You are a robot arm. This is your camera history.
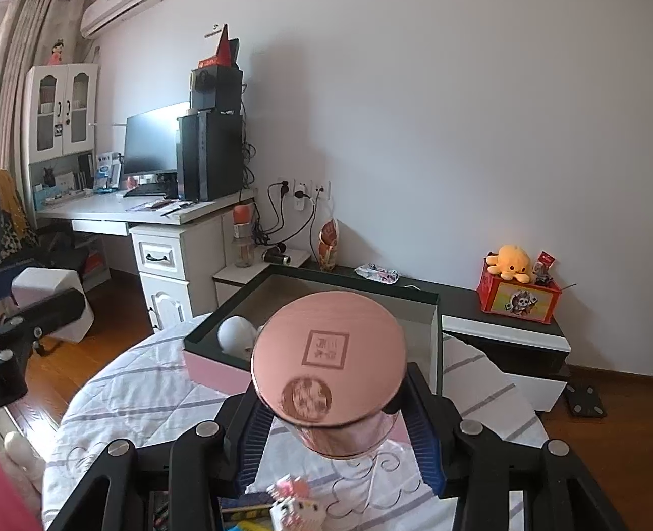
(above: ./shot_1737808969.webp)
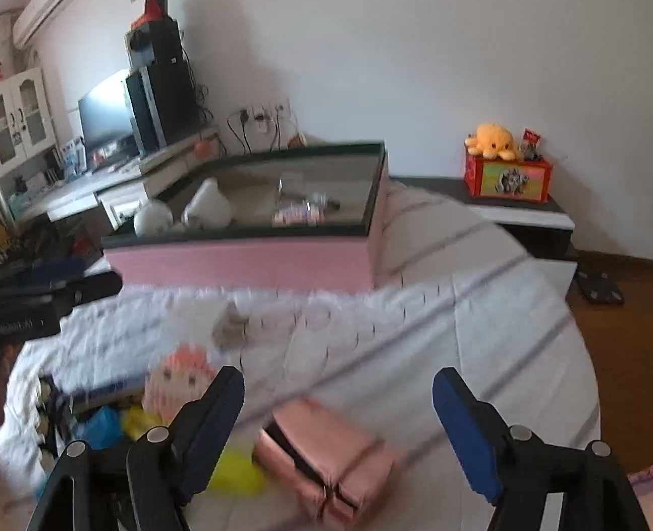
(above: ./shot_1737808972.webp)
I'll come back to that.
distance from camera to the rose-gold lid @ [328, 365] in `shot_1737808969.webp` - 3.4 inches.
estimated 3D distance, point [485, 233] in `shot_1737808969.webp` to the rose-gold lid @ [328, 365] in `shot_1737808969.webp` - 51.5 inches.
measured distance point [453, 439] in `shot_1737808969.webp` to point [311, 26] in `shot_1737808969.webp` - 60.1 inches.
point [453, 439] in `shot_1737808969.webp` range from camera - 2.6 inches.
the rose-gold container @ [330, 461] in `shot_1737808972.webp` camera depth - 3.9 inches.
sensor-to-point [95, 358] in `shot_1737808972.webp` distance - 8.1 inches.
